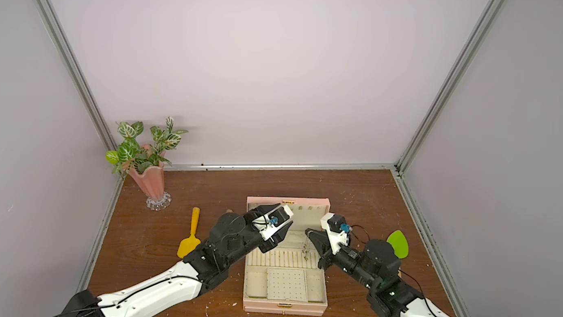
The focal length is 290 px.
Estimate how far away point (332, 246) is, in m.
0.67
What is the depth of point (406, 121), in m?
1.10
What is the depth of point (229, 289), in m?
0.91
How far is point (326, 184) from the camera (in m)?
1.19
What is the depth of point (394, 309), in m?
0.57
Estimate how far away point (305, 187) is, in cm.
120.0
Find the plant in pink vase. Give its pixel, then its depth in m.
(139, 156), 0.966 m
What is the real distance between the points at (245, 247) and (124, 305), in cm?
26.9
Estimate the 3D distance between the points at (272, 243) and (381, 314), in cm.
26.0
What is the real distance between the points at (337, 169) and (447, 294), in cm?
57.7
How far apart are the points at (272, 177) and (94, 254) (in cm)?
72.5
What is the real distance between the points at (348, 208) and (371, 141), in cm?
28.9
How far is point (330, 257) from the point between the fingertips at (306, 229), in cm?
10.8
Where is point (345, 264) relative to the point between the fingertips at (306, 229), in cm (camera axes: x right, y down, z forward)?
7.0, 6.8, -9.5
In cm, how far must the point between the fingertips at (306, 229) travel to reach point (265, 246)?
13.7
